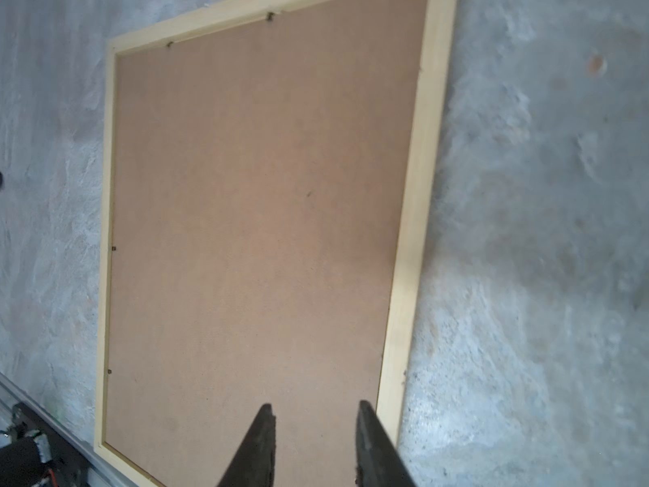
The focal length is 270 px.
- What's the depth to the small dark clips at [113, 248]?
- ~309 millimeters
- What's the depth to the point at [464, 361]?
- ~167 millimeters
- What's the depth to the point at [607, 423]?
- ~140 millimeters
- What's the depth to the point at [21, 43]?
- ~410 millimeters
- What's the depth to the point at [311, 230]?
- ~209 millimeters
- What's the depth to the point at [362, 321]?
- ~192 millimeters
